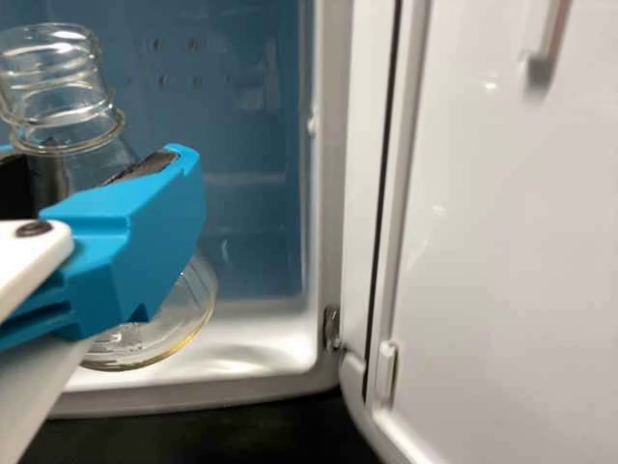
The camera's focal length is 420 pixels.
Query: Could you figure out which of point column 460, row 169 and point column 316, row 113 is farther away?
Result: Point column 316, row 113 is further.
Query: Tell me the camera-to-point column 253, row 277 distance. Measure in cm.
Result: Looks like 38.0 cm.
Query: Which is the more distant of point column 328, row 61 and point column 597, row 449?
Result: Looks like point column 328, row 61.
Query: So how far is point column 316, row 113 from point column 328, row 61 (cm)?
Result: Roughly 2.6 cm in a straight line.
